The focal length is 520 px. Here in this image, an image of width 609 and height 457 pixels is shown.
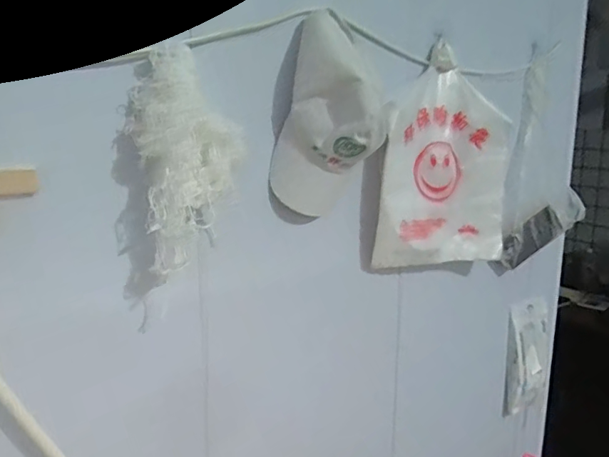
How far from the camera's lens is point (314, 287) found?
1030 mm

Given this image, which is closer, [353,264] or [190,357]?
[190,357]

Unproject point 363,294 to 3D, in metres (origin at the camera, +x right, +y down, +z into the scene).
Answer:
(0.115, 0.129, 1.008)

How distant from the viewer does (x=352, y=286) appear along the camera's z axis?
3.299ft

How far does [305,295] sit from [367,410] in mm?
277

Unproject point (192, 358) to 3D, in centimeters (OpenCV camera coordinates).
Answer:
(-17.7, 20.4, 81.5)

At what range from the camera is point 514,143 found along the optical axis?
1.109 m

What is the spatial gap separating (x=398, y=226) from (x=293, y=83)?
12.58 inches

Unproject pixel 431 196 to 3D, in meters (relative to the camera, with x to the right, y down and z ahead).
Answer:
(0.246, -0.063, 1.003)

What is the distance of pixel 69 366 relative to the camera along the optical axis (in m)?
0.801

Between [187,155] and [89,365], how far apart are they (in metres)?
0.388

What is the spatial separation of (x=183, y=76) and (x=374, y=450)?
845 mm

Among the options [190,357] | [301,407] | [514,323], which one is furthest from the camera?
[514,323]

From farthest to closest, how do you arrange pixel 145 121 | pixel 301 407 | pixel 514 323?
pixel 514 323 → pixel 301 407 → pixel 145 121

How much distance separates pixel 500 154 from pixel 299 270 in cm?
48.3

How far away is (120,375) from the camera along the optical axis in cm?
81.8

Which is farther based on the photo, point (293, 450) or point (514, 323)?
point (514, 323)

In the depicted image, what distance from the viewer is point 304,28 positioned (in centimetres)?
80.3

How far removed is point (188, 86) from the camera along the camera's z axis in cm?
66.1

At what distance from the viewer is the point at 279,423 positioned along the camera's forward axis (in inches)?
41.78

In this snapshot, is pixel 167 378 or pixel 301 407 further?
pixel 301 407

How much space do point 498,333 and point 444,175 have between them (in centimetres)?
43.6

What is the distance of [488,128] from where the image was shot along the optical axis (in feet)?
3.423
